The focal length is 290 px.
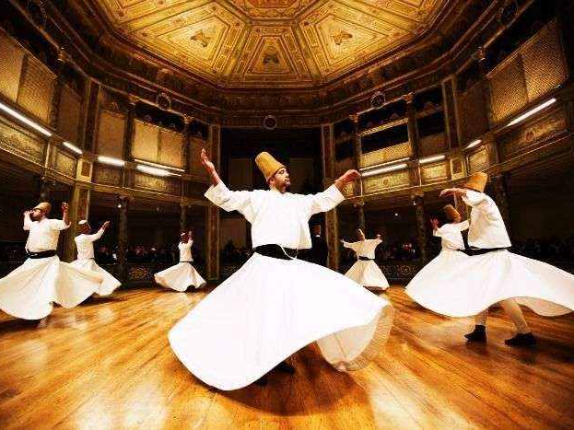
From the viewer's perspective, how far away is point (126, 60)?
29.7 ft

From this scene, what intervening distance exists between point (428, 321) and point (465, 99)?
299 inches

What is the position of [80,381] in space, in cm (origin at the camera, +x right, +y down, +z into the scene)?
(-126, 102, 171)

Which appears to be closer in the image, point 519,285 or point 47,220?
point 519,285

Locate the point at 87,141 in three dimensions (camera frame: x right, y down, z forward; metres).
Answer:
(-5.72, -2.11, 8.07)

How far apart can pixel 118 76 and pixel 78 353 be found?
9.48m

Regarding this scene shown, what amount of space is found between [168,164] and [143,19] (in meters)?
4.26

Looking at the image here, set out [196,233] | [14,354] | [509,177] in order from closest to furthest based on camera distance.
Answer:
[14,354]
[509,177]
[196,233]

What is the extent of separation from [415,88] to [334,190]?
9.54m

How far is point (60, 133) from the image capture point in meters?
7.13

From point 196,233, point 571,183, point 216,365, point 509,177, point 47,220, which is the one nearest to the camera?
point 216,365

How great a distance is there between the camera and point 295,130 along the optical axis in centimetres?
1212

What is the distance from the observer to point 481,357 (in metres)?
2.27

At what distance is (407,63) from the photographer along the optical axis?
388 inches

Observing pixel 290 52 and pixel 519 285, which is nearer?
pixel 519 285

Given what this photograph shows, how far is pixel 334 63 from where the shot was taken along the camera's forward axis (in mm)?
10389

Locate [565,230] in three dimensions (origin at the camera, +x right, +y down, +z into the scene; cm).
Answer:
(893, 50, 979)

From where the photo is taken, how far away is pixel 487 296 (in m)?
2.54

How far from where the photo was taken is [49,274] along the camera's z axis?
147 inches

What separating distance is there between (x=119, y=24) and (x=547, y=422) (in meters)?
11.0

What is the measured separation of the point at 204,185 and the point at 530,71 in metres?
9.71

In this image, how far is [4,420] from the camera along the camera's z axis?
4.07ft

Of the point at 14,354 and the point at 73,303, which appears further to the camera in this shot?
the point at 73,303
